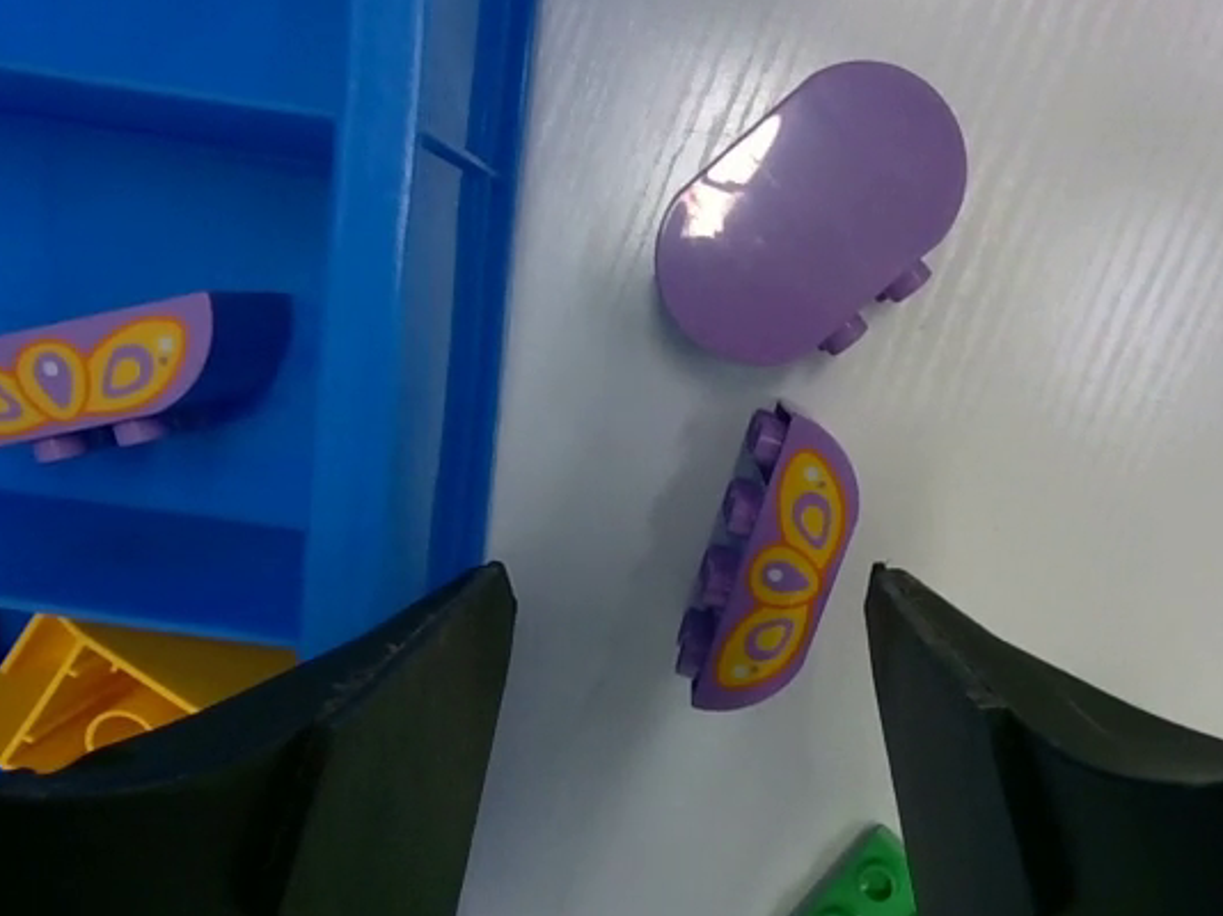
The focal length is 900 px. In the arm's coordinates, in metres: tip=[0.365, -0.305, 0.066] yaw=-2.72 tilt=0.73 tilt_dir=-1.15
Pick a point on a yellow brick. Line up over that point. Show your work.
Yellow brick: at (76, 695)
Where the gripper would land: (695, 523)
Gap right in the image ≈ -0.112 m
Gap up in the image ≈ -0.022 m
Image right, in the arm's axes = (cos(yaw), sin(yaw)) = (cos(-2.72), sin(-2.72)) = (-0.912, -0.409)
Image up, in the arm's axes = (-sin(yaw), cos(yaw)) = (0.409, -0.912)
Move = gap right * image right + gap up * image up = -0.112 * (-0.912, -0.409) + (-0.022) * (0.409, -0.912) = (0.093, 0.066) m
New position = tip + move = (0.365, -0.305) + (0.093, 0.066) = (0.458, -0.239) m
Length of the move = sqrt(0.093^2 + 0.066^2) = 0.114 m
Already lined up (within 0.02 m)? 0.114 >= 0.02, so no
